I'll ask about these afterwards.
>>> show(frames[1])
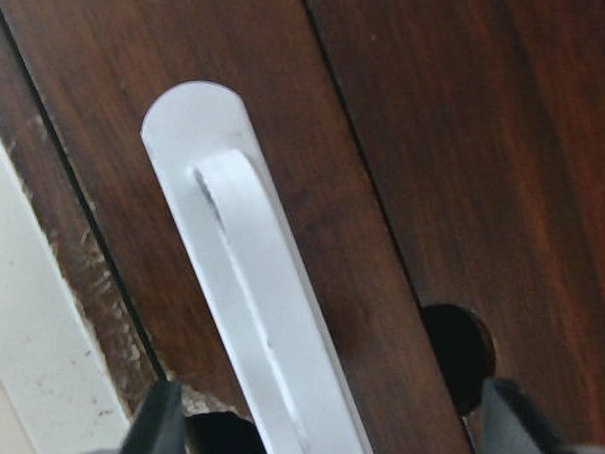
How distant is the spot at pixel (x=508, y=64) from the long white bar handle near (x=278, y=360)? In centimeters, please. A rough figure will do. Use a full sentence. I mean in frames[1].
The long white bar handle near (x=278, y=360) and the spot at pixel (x=508, y=64) sit about 12 cm from each other.
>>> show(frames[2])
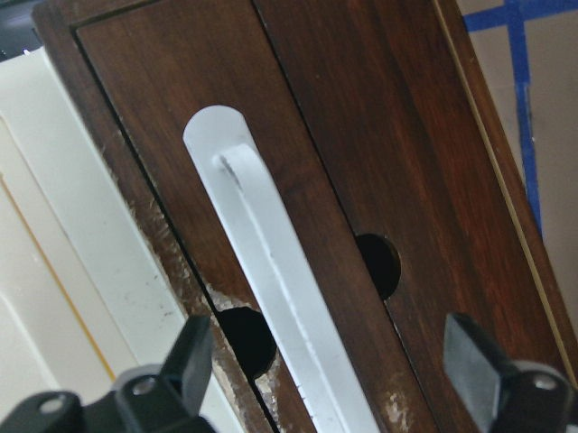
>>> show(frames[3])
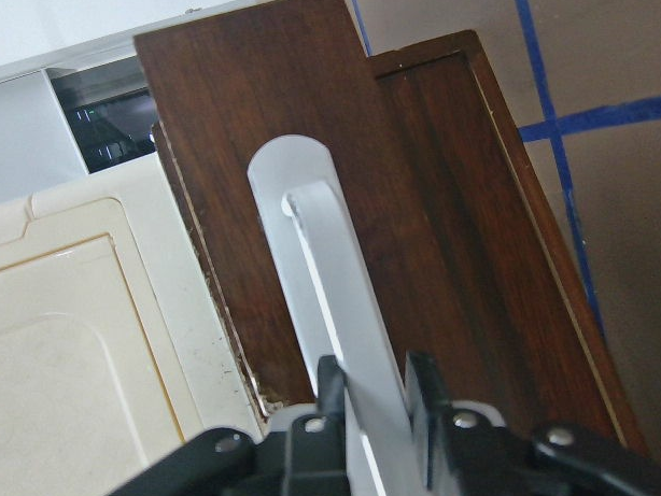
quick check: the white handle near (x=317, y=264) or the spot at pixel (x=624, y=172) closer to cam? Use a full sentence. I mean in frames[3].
In the comparison between the white handle near (x=317, y=264) and the spot at pixel (x=624, y=172), the closer to the camera is the white handle near (x=317, y=264).
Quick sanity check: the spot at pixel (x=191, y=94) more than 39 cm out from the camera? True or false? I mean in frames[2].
False
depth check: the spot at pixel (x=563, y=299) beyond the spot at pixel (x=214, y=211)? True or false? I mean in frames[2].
True
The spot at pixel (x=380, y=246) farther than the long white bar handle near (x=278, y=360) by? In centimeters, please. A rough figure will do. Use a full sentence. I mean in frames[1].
The depth gap between the long white bar handle near (x=278, y=360) and the farther spot at pixel (x=380, y=246) is 4 cm.
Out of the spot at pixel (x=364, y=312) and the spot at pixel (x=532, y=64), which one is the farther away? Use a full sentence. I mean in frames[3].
Of the spot at pixel (x=364, y=312) and the spot at pixel (x=532, y=64), the camera is farther from the spot at pixel (x=532, y=64).
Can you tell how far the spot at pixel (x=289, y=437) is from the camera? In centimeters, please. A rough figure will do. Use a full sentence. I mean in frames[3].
The spot at pixel (x=289, y=437) appears at a camera distance of 10 cm.
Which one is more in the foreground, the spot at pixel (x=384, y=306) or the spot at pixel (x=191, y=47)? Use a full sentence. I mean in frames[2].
Of the spot at pixel (x=384, y=306) and the spot at pixel (x=191, y=47), the shallower in depth is the spot at pixel (x=191, y=47).
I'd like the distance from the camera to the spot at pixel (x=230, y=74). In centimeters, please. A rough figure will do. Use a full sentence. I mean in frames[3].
From where the picture was taken, the spot at pixel (x=230, y=74) is about 17 cm away.
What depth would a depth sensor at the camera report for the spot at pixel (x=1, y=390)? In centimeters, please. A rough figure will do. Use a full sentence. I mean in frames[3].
The picture puts the spot at pixel (x=1, y=390) at a depth of 27 cm.
